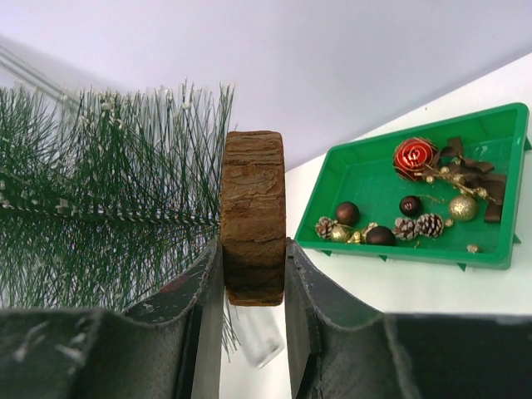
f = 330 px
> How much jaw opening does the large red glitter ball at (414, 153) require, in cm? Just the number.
5.6
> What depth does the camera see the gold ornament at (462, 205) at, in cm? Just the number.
47.1
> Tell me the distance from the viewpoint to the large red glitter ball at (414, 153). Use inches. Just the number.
21.3
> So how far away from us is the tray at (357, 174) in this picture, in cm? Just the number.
71.5
